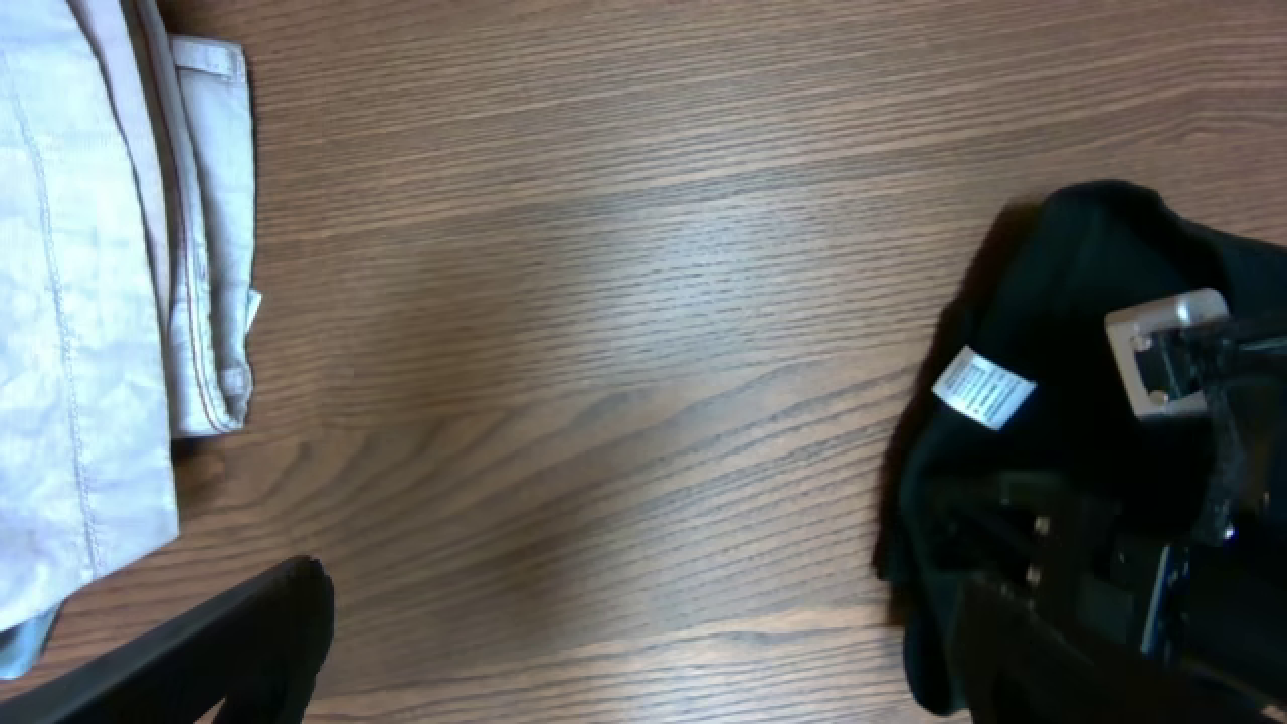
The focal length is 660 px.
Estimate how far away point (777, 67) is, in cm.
30.4
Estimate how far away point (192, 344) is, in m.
0.258
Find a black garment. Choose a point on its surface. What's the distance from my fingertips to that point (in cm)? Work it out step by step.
Where the fingertips would meet: pixel (639, 594), depth ≈ 9.5 cm
Black garment: pixel (1111, 254), depth ≈ 30.6 cm
Forward = object depth - fingertip depth = 30.6 - 9.5 = 21.1 cm
Right of the fingertips ≈ 22.1 cm
Down from the fingertips ≈ -8.5 cm
Straight-line distance = √(forward² + right² + down²) = √(21.1² + 22.1² + (-8.5)²) = 31.7 cm
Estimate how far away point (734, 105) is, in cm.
30.4
